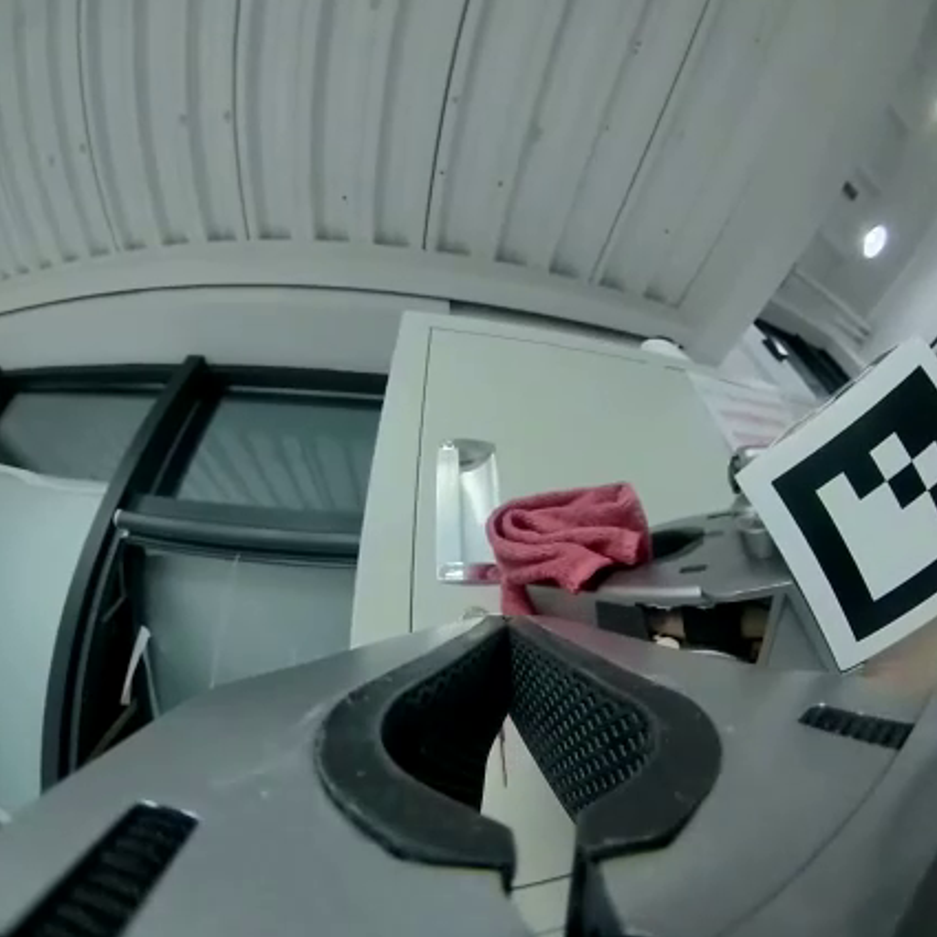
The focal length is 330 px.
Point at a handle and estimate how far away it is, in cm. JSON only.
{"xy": [464, 510], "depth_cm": 21.3}
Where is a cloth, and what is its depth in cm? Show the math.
Position in the image: (567, 534)
Edge pixels: (496, 562), (646, 528)
Apparent size = sqrt((646 - 496)^2 + (562 - 528)^2) = 154 px
Real size ≈ 7.0 cm
Depth = focal length * real size / apparent size = 330 * 7.0 / 154 = 15.0 cm
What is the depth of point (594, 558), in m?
0.132
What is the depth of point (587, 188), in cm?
104.0
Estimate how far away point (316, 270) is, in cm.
100.9
